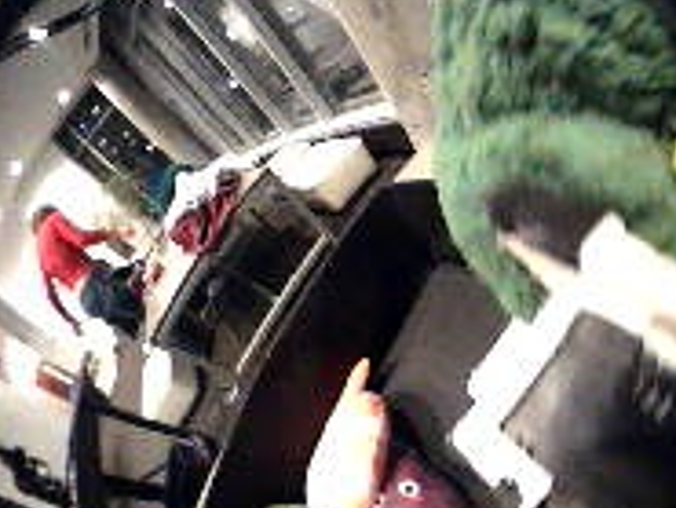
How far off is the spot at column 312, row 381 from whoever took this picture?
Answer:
Approximately 25.1cm.
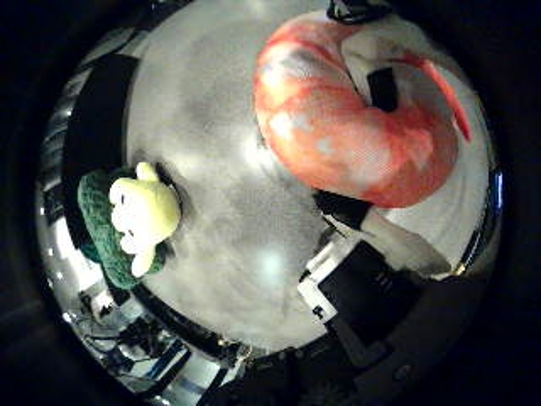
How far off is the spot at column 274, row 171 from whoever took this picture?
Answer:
Approximately 8.0cm.
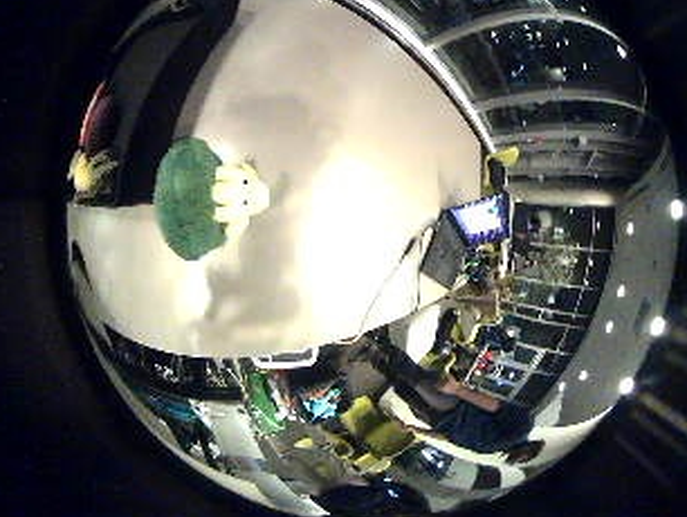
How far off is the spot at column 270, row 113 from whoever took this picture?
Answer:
Approximately 21.5cm.
